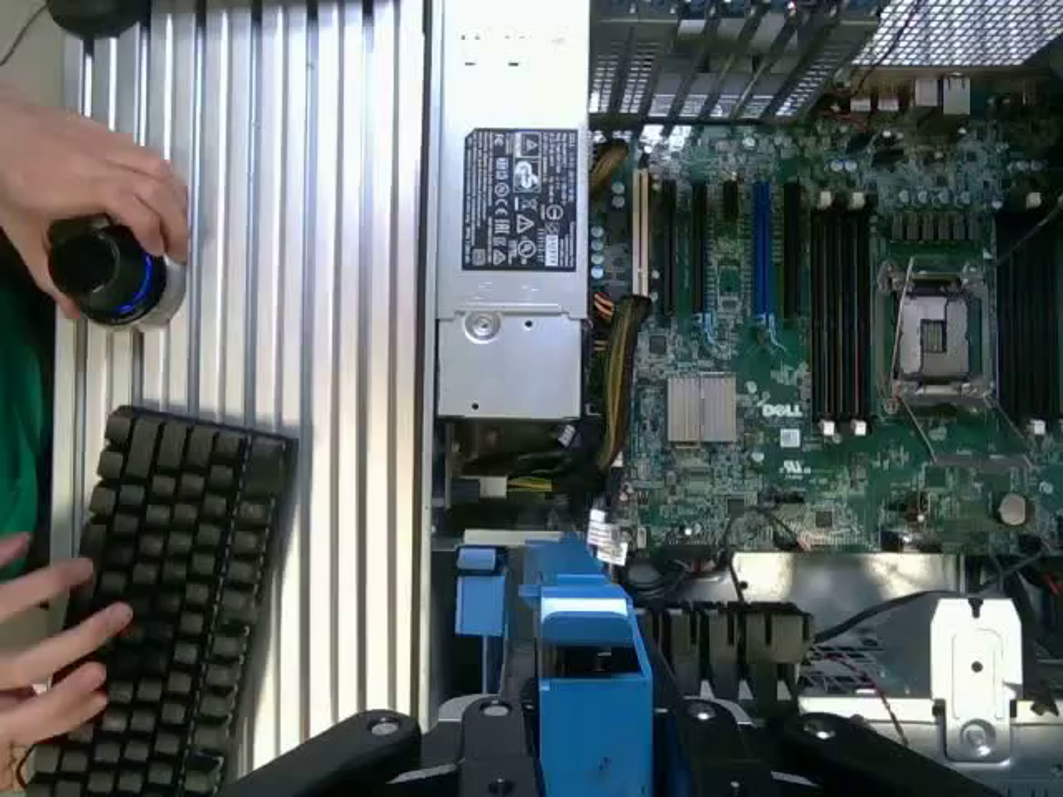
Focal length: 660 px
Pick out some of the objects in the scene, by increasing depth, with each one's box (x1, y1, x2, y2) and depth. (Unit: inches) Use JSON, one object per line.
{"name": "black keyboard", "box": [27, 407, 294, 797], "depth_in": 16.3}
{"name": "green computer motherboard", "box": [591, 120, 1063, 553], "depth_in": 16.6}

